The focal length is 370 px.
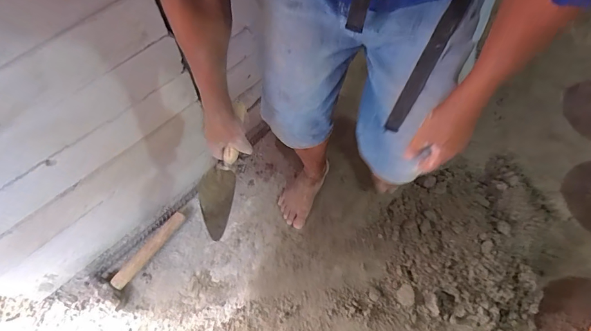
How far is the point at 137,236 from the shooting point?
3.391 feet

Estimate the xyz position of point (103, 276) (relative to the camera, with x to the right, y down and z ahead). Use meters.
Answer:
(-0.511, 0.296, 0.980)

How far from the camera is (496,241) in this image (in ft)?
3.142

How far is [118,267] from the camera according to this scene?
3.282ft

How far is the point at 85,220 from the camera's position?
89.4 cm

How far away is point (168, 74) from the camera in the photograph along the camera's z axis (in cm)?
78.6

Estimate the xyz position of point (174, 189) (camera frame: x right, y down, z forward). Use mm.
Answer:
(-349, 69, 1064)

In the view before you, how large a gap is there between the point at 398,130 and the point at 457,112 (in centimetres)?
11.7

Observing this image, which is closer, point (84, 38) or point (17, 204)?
point (84, 38)

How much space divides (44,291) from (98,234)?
0.182 metres

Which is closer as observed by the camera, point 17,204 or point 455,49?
point 455,49

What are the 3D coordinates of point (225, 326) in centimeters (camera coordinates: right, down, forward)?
(-17.8, 41.3, 93.5)

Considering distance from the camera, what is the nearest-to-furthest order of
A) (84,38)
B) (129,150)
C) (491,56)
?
1. (491,56)
2. (84,38)
3. (129,150)

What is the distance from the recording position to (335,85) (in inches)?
27.48

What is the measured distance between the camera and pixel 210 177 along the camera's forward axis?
0.756 m

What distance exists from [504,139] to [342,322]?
78.5cm

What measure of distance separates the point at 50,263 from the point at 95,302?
157 millimetres

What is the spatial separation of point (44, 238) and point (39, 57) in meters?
0.439

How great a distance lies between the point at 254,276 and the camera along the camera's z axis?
998 mm

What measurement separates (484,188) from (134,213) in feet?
3.326

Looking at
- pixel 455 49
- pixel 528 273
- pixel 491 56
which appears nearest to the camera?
pixel 491 56

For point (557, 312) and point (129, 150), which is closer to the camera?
point (129, 150)

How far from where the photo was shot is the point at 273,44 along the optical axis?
60.9cm
